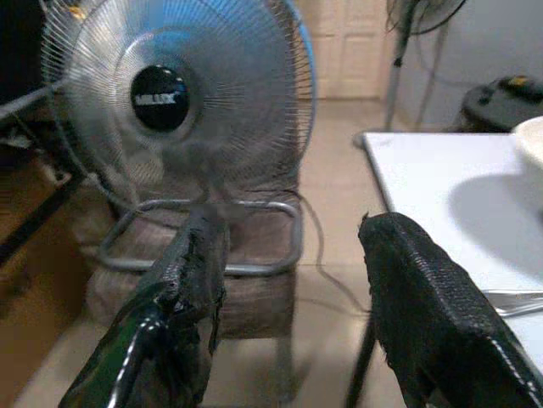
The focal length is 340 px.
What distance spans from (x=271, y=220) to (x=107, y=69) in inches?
15.24

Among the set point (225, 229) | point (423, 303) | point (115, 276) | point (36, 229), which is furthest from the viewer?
point (36, 229)

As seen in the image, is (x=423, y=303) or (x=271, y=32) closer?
(x=423, y=303)

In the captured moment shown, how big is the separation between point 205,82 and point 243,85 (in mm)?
50

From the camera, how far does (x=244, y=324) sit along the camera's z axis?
0.599 meters

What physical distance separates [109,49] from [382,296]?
49.3cm

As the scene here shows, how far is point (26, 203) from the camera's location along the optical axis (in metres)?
0.801

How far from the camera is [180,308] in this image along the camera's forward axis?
63mm

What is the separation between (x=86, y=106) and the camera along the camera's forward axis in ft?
1.602

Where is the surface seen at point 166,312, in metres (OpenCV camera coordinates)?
(-0.018, 0.020, 0.061)

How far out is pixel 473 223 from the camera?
31.3 centimetres

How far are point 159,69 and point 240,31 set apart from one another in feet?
0.375

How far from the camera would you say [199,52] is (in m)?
0.444

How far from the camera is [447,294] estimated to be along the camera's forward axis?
0.205 ft

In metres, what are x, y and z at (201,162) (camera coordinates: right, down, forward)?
(-0.103, -0.056, 0.523)

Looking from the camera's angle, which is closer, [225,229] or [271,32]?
[225,229]

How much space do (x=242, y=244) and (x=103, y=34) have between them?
1.258ft

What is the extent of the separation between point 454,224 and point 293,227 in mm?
384

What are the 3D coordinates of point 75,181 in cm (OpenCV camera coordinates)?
(-46.6, -4.5, 83.2)

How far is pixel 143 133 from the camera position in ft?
1.610

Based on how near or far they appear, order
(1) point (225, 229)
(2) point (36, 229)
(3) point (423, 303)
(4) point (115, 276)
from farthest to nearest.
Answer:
(2) point (36, 229)
(4) point (115, 276)
(1) point (225, 229)
(3) point (423, 303)

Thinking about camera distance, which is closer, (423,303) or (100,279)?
(423,303)

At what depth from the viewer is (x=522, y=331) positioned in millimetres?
225
